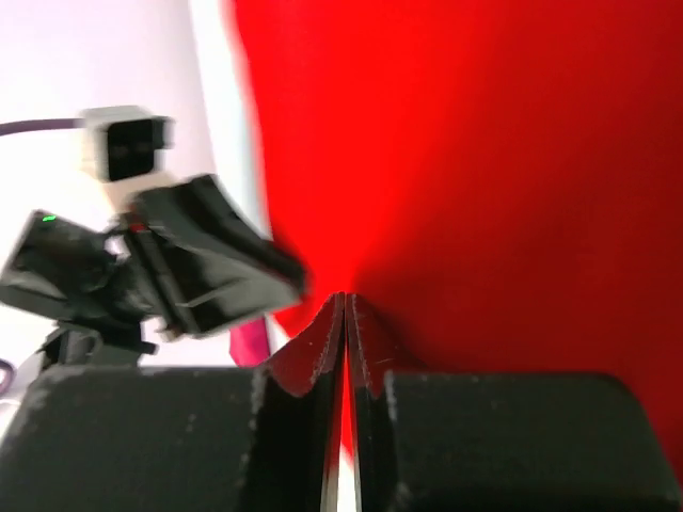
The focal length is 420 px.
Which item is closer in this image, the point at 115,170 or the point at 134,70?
the point at 115,170

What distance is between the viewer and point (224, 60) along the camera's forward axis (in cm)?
43.7

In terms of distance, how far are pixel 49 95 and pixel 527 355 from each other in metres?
0.653

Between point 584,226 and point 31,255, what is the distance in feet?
1.089

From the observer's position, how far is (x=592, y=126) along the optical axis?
0.329 feet

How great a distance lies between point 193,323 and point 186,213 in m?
0.070

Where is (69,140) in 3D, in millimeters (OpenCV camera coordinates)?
(-384, -165, 572)

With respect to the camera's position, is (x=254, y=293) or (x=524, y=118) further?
(x=254, y=293)

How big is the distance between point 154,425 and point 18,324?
791mm

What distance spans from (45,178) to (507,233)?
662 mm

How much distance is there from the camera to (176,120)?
0.618 metres

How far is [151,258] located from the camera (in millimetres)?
271

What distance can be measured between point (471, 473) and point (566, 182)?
3.84 inches

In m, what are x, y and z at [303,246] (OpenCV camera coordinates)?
(-0.025, -0.007, 0.249)

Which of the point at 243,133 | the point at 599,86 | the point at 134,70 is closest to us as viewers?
the point at 599,86

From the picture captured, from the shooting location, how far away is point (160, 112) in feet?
1.985

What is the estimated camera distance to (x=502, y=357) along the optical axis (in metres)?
0.137

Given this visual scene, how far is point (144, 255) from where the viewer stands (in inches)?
10.76

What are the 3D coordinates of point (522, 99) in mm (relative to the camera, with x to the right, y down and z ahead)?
(48, -43, 112)

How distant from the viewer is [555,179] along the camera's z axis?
0.111m

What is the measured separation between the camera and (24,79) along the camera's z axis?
0.523 metres

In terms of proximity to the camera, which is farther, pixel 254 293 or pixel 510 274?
pixel 254 293

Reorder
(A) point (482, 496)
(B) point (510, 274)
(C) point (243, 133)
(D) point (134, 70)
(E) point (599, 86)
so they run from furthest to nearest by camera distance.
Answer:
1. (D) point (134, 70)
2. (C) point (243, 133)
3. (B) point (510, 274)
4. (E) point (599, 86)
5. (A) point (482, 496)
